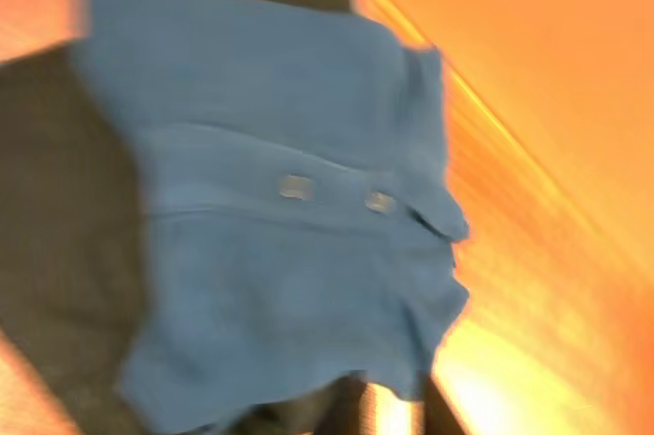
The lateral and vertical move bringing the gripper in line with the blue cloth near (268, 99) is 6.6 centimetres to the left and 2.7 centimetres up.
